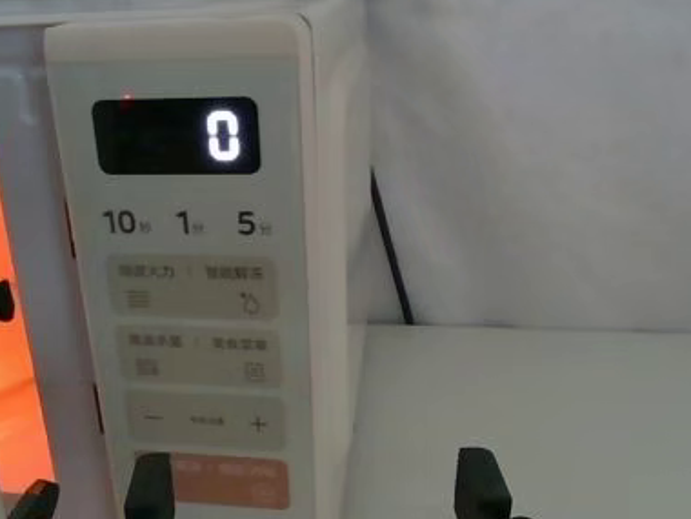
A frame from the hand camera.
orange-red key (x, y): (228, 483)
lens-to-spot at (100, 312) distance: 241 millimeters
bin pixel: Not in this picture
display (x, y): (175, 133)
